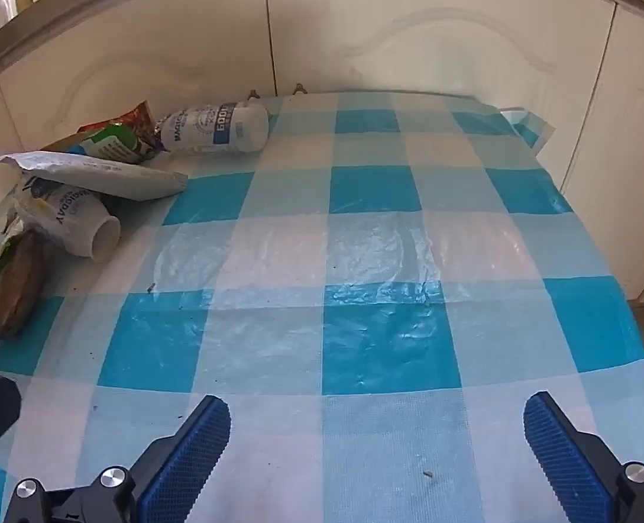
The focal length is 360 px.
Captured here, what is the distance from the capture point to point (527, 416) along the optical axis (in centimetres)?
9.3

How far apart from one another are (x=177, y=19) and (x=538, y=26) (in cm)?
39.6

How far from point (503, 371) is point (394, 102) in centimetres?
29.8

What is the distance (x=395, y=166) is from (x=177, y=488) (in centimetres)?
22.8

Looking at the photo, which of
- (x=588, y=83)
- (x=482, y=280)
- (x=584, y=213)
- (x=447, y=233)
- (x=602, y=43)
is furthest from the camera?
(x=584, y=213)

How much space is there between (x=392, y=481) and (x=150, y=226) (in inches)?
8.06

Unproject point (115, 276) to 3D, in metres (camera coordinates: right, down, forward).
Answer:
(-0.123, 0.006, 0.192)

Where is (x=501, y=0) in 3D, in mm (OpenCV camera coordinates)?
(176, -291, 284)

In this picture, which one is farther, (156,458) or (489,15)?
(489,15)

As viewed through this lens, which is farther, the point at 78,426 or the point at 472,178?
the point at 472,178

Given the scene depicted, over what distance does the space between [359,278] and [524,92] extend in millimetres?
364

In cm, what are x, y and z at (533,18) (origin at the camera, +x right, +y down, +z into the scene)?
(21.9, -28.4, 29.1)

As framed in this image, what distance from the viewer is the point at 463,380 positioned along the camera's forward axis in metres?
0.127

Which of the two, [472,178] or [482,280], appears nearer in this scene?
[482,280]

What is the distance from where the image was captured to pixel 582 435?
0.219 feet

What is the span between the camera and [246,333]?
0.508ft

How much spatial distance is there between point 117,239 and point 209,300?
0.097 metres

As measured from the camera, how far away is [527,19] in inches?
11.56

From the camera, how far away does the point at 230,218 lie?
0.217 metres

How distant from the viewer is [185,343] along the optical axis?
154 millimetres

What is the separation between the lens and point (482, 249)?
0.179 metres

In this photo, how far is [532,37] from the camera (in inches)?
12.14

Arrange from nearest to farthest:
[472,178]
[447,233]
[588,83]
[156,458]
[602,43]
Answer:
1. [156,458]
2. [447,233]
3. [472,178]
4. [602,43]
5. [588,83]
